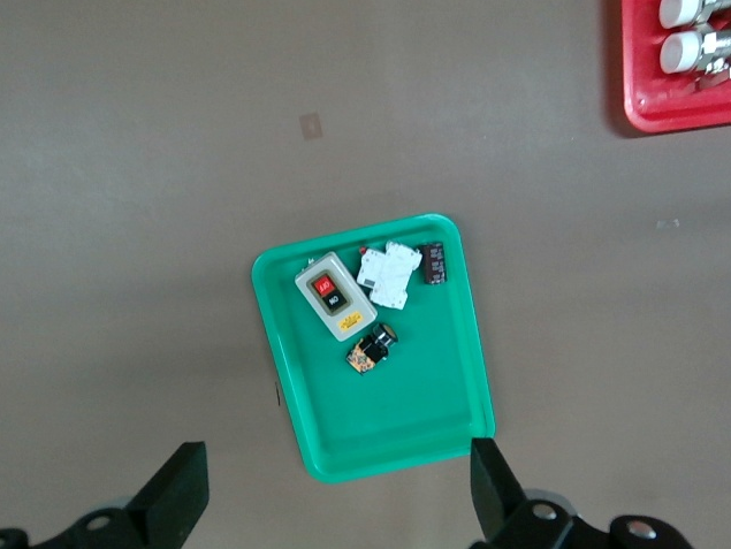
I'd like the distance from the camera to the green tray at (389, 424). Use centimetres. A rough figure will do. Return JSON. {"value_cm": 62}
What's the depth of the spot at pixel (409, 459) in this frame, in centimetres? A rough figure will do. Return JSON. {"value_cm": 61}
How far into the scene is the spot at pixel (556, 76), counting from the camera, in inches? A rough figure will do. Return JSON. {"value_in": 22}
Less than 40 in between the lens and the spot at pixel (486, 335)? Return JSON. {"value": true}
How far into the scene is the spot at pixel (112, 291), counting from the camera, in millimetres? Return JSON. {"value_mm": 590}
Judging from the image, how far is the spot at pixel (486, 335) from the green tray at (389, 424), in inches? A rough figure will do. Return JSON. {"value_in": 7}
